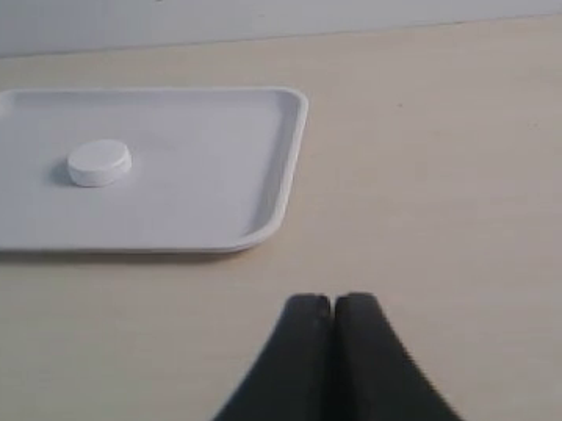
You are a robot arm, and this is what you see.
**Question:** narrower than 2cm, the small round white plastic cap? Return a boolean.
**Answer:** false

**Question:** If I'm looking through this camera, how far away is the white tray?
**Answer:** 49.8cm

